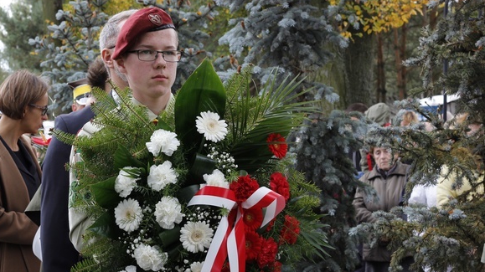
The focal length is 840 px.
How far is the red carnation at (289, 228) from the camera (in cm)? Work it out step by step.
Opposite edges: (294, 217), (286, 243)
Physical size: about 10.5 cm
Apparent size = sqrt((294 - 286)^2 + (243 - 217)^2) = 27 px
Depth = focal length * physical size / apparent size = 840 * 10.5 / 27 = 326.7 cm
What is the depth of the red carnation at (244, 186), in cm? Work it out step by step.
Opposite edges: (234, 196), (255, 179)
Physical size: about 9.7 cm
Apparent size = sqrt((255 - 234)^2 + (196 - 179)^2) = 27 px
Depth = focal length * physical size / apparent size = 840 * 9.7 / 27 = 301.8 cm
